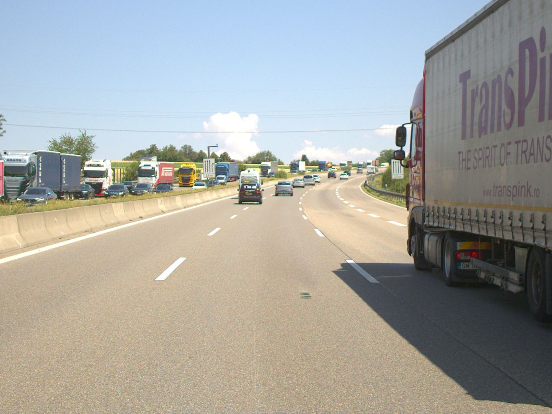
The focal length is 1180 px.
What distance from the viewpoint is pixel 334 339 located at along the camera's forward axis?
1215 cm

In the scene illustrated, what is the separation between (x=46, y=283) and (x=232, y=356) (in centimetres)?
847

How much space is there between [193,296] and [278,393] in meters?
7.77

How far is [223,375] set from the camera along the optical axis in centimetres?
974

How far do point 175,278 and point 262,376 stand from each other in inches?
406

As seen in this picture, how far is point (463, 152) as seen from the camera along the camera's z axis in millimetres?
18303

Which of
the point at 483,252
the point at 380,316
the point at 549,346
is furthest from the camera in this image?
the point at 483,252

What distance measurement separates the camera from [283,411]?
8.17m

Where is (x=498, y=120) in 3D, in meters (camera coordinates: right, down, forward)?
(2.96, -1.15, 15.85)

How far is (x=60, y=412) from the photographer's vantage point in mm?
8020

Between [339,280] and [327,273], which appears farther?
[327,273]

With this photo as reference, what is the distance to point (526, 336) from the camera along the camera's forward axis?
12.7 m

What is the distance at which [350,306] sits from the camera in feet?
51.2

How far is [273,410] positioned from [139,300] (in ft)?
26.5

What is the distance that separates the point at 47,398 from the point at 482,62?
10.4m

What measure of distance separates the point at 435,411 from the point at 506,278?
25.6ft

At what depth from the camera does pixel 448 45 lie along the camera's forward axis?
64.6 feet

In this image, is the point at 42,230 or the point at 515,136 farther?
the point at 42,230

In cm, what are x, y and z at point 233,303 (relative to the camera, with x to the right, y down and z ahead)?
(-57, 127, 1579)

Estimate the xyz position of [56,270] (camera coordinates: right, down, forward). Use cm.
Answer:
(-394, 114, 2113)

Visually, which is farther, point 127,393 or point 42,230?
point 42,230

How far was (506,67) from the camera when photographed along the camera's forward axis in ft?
50.6

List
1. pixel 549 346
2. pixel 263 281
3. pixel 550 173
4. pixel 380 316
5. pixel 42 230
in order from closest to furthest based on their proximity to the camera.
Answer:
pixel 549 346
pixel 550 173
pixel 380 316
pixel 263 281
pixel 42 230
